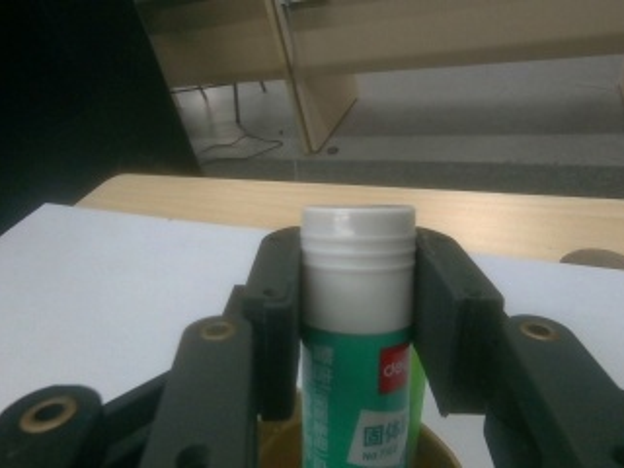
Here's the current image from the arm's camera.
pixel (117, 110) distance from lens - 1.18 m
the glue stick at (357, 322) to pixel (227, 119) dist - 2.35 m
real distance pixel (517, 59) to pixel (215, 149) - 1.35 m
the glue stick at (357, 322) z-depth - 0.08 m
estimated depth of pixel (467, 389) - 0.07 m
